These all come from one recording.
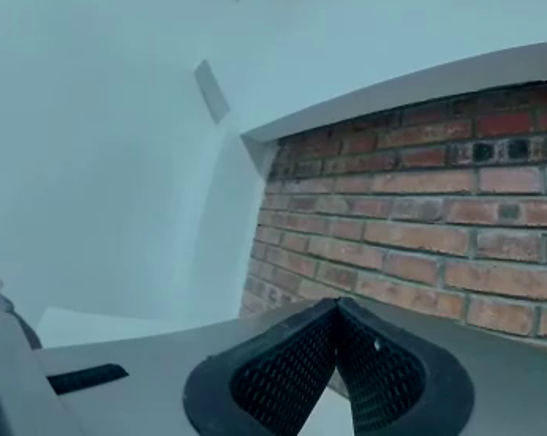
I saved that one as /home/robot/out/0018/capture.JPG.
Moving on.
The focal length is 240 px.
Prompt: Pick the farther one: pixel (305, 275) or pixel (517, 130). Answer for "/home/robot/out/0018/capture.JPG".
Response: Pixel (305, 275).

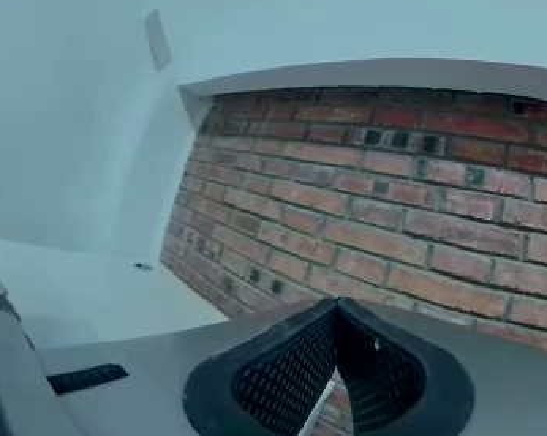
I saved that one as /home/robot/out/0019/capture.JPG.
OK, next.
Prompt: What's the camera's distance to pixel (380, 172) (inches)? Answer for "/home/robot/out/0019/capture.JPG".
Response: 18.5 inches.

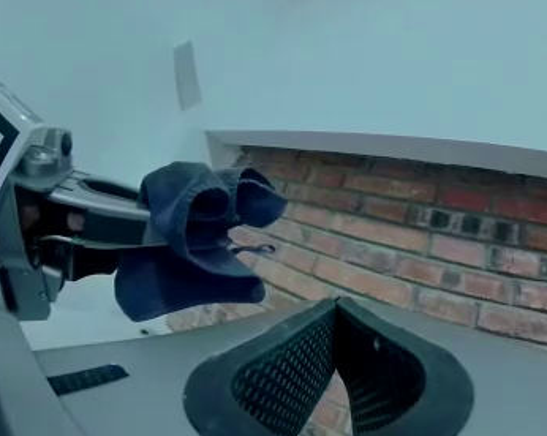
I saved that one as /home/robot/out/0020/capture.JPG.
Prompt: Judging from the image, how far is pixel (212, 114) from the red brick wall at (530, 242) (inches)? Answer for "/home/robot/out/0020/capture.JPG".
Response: 37.6 inches.

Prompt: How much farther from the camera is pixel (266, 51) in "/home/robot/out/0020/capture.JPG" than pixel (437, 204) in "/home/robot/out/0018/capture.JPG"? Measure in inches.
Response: 16.0 inches.

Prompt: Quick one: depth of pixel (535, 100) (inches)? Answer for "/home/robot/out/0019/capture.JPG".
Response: 10.4 inches.

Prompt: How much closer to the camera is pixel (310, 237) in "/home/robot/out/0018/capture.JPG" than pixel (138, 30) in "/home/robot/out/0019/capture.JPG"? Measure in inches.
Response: 4.6 inches.

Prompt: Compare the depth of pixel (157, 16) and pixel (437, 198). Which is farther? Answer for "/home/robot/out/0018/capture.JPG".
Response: Pixel (157, 16).

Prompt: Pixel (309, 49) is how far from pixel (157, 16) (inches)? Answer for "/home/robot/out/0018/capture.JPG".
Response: 27.4 inches.

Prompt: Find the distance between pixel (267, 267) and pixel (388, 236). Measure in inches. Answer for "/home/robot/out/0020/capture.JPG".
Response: 12.4 inches.

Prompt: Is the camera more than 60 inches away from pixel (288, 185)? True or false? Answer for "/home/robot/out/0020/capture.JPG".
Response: False.

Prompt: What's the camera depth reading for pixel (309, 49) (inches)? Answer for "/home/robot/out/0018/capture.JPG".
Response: 24.0 inches.

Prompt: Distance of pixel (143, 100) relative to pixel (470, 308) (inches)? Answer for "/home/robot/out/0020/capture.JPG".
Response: 42.7 inches.

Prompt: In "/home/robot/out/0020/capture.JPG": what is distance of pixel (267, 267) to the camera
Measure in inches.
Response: 24.8 inches.

